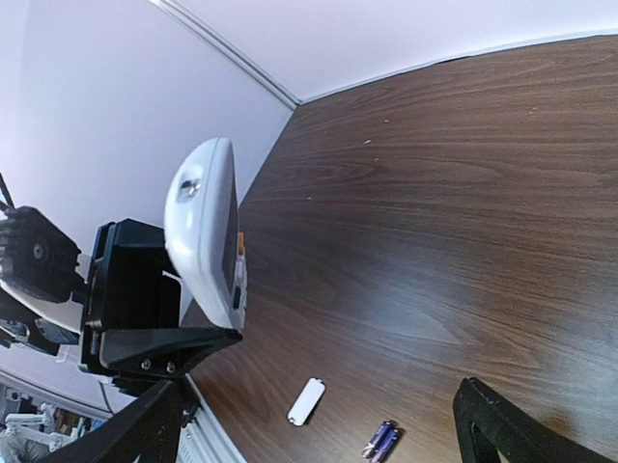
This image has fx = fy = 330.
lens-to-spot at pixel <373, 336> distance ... 0.346 meters
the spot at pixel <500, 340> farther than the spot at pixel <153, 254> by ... 0.058 meters
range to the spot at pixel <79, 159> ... 0.599 meters
